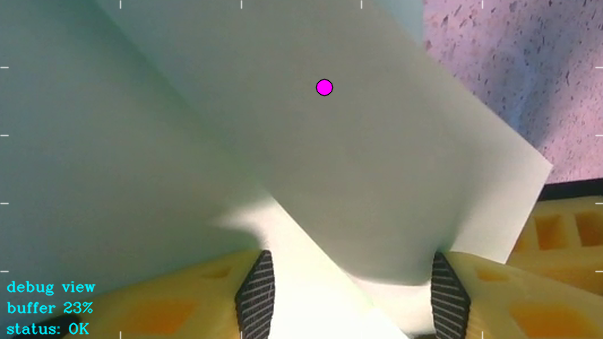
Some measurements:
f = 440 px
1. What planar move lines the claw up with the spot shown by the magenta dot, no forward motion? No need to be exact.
5 millimetres left, 43 millimetres up
